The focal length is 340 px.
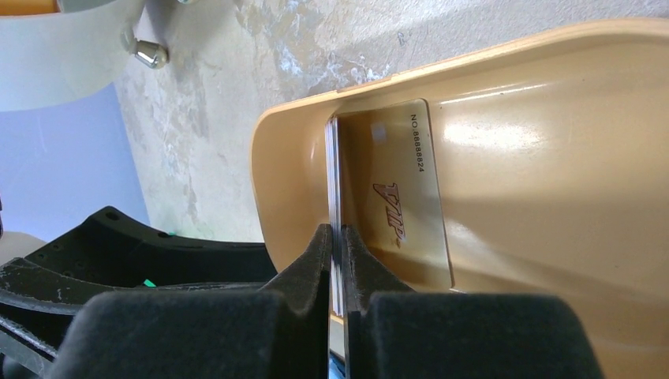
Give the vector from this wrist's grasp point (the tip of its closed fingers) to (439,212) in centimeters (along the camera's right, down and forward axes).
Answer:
(4.5, -0.7, 0.2)

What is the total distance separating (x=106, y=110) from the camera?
634mm

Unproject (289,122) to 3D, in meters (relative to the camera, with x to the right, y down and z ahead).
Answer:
(-0.026, -0.037, 0.173)

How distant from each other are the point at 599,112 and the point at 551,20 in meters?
0.032

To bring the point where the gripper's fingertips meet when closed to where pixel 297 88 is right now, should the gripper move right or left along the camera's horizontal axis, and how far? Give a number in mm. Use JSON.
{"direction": "left", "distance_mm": 24}

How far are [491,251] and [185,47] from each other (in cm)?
31.6

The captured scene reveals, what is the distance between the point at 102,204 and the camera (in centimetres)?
65.7

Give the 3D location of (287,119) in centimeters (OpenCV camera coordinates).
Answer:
(-2.6, -3.7, 16.9)

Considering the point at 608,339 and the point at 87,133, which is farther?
the point at 87,133

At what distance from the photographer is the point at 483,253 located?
5.61 inches

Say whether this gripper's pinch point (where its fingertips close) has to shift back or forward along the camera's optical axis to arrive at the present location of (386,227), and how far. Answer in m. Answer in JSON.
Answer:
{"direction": "forward", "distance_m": 0.024}

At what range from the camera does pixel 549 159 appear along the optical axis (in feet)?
0.378

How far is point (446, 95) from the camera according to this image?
0.135 m

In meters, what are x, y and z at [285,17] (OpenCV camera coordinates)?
(-0.032, -0.103, 0.197)

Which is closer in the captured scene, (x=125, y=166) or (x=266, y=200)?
(x=266, y=200)

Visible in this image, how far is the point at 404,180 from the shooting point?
0.159m

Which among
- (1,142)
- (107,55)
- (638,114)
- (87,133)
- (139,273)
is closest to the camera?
(638,114)

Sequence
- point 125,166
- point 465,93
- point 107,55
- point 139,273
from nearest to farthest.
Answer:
point 465,93 < point 139,273 < point 107,55 < point 125,166

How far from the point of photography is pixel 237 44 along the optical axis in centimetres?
24.5

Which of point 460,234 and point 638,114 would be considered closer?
point 638,114

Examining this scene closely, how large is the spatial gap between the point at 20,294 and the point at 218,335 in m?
0.161

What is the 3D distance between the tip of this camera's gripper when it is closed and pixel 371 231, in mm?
37

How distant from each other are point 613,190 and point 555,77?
0.039 meters

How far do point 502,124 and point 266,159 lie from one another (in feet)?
0.375

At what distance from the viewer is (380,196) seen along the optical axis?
0.563ft

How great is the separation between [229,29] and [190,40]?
0.257 ft

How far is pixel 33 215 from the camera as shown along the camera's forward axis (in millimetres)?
593
